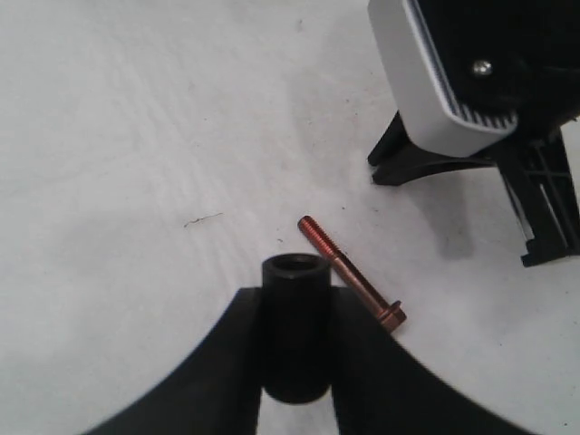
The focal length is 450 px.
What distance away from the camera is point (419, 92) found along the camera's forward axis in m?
0.14

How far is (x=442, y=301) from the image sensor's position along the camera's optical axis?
0.792ft

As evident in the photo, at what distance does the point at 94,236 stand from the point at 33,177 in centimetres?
4.7

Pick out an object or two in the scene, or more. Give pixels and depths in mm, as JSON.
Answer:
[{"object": "black sleeve", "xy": [294, 331], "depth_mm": 104}, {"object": "bolt", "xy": [349, 270], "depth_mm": 229}]

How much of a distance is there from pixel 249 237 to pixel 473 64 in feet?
0.47

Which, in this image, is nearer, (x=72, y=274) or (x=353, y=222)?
(x=72, y=274)

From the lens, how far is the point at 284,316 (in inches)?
4.10

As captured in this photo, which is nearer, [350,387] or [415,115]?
[350,387]

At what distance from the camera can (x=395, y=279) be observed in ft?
0.80

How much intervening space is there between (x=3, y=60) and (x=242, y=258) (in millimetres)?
185

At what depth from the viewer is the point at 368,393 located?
0.233 feet

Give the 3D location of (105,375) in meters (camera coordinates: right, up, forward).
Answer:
(-0.078, -0.074, 0.189)

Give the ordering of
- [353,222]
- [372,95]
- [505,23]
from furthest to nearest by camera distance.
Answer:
1. [372,95]
2. [353,222]
3. [505,23]

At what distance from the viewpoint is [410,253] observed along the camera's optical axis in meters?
0.25

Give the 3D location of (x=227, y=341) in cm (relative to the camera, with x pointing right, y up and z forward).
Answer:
(-1.2, -2.8, 8.8)

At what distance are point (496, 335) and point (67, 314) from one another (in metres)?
0.21

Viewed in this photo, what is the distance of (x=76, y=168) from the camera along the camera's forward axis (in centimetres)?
23.8

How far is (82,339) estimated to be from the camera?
0.20m
